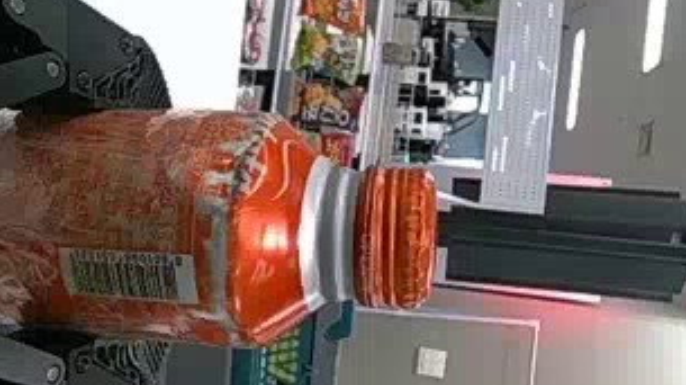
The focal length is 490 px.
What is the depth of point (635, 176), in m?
3.77
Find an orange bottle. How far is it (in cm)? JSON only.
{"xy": [154, 226], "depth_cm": 11.6}
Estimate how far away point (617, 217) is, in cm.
147.6
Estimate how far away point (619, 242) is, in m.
1.40
